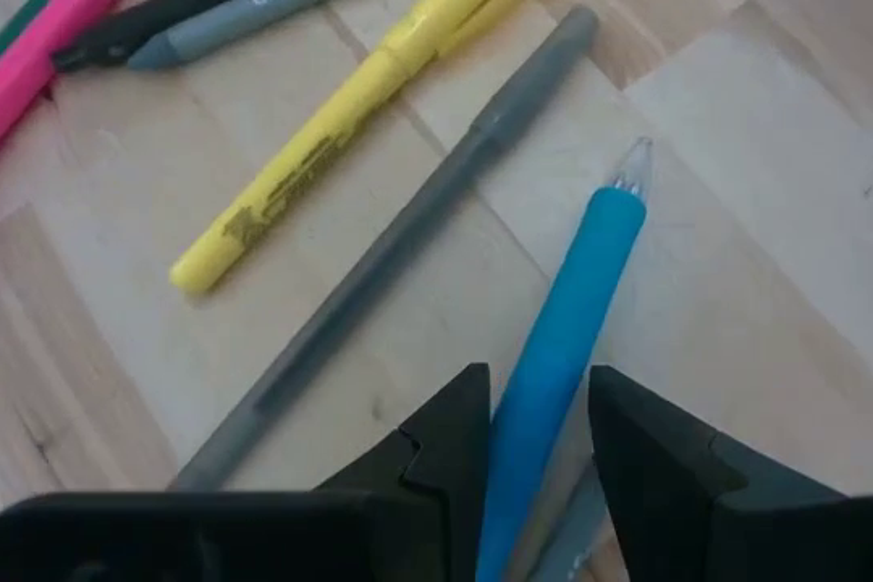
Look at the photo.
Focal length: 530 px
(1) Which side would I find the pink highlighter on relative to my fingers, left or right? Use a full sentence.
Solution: To bring the tool in line with the pink highlighter, nudge it left.
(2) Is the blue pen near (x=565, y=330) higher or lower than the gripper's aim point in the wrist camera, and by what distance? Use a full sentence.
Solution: From the hand camera's perspective, the blue pen near (x=565, y=330) is offset from the gripper centerline by 11 mm up.
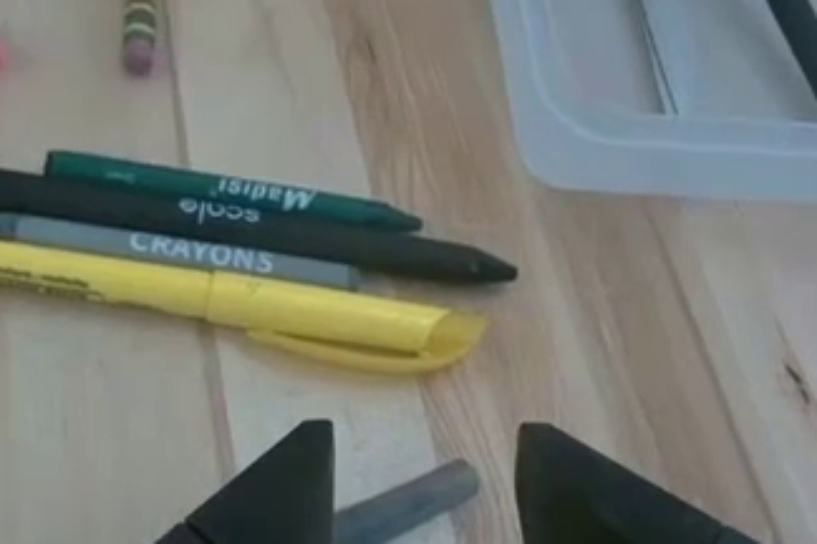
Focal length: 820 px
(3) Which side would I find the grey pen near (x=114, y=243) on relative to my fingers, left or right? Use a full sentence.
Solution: To bring the tool in line with the grey pen near (x=114, y=243), nudge it left.
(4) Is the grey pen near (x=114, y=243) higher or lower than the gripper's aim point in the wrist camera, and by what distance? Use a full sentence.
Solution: From the hand camera's perspective, the grey pen near (x=114, y=243) is offset from the gripper centerline by 7 mm up.
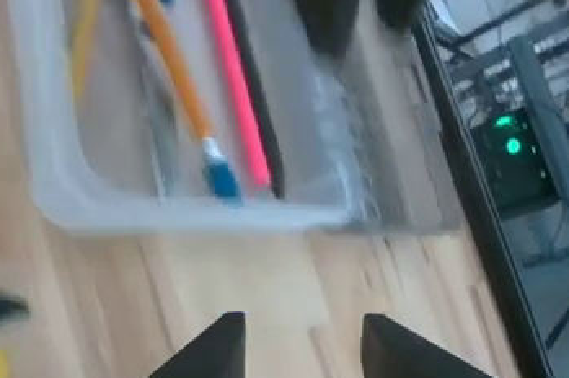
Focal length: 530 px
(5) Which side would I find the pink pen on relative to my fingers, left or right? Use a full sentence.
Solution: To bring the tool in line with the pink pen, nudge it left.
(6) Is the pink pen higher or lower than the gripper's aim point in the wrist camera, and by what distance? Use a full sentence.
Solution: From the hand camera's perspective, the pink pen is offset from the gripper centerline by 32 mm up.
